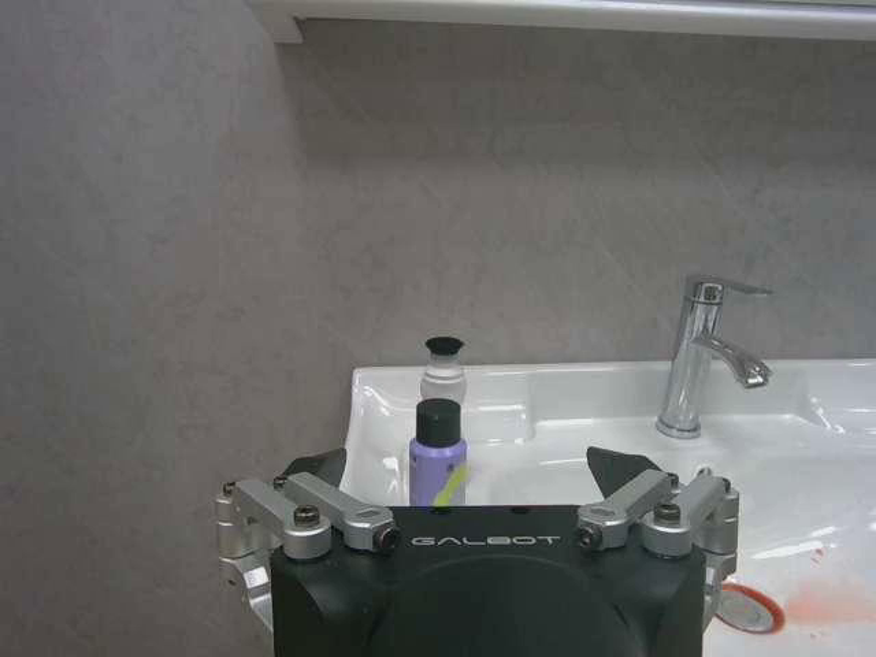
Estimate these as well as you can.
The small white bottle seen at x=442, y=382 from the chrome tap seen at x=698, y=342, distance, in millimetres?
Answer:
308 millimetres
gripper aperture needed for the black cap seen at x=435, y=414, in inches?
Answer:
1.3 inches
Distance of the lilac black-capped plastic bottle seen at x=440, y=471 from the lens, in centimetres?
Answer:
40.4 centimetres
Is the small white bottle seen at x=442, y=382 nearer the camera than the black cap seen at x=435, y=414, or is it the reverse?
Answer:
The black cap
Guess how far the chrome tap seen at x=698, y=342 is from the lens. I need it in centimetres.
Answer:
60.2 centimetres
